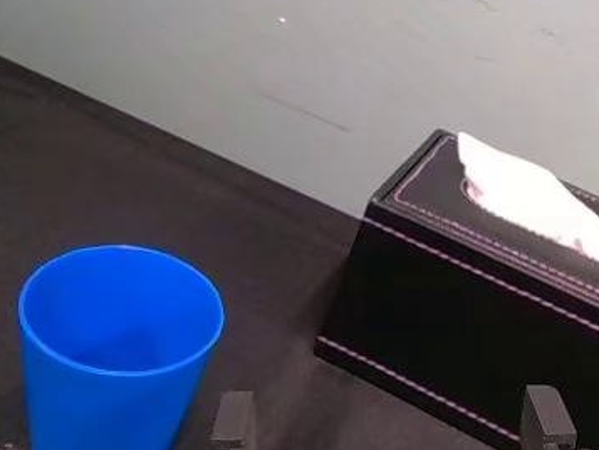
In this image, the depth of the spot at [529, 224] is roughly 31 centimeters.
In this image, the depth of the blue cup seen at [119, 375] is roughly 19 centimeters.
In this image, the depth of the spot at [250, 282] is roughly 38 centimeters.
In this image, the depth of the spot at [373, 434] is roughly 31 centimeters.
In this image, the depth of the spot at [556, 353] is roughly 28 centimeters.
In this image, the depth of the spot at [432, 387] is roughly 32 centimeters.
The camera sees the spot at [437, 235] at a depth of 29 centimeters.
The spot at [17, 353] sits 30 centimeters from the camera.
